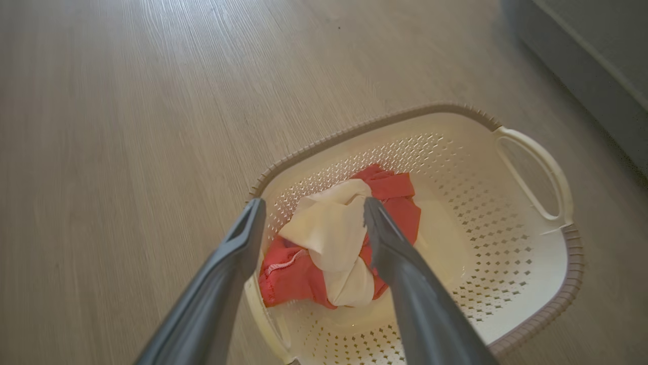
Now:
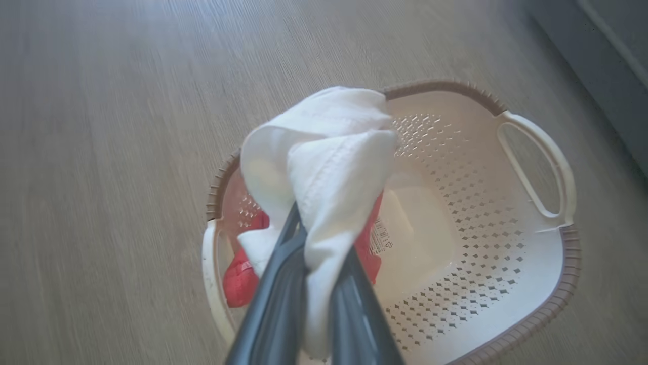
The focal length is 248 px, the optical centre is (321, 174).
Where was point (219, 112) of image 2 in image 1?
[242, 141]
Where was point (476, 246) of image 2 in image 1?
[487, 254]
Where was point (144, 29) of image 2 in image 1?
[174, 71]
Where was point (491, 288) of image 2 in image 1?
[504, 291]
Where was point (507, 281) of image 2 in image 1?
[519, 283]
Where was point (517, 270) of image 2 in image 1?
[527, 272]
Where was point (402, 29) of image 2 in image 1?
[403, 60]
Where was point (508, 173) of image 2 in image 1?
[509, 182]
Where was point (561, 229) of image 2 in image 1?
[562, 229]
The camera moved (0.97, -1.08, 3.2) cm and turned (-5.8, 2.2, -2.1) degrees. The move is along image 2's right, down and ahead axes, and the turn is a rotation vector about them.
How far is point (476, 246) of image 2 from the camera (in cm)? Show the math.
Same point in image 1: (487, 254)
Lens distortion: small
With the camera's turn undone = (487, 254) rotated by (5.8, -2.2, 2.1) degrees = (467, 231)
Parallax in y = 231 - 246 = -15 px
Pixels from centre = 231 - 174 = 57 px
Depth = (focal length * move down - pixels from centre * move ahead) / parallax = (248 * (-1.08) - 57 * 3.2) / (-15) = (-267.84 - 182.4) / (-15) = -450.24 / (-15) = 30.0 cm
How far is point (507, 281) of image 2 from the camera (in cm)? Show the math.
Same point in image 1: (519, 283)
Lens distortion: too large to triangulate
Depth: about 24.2 cm
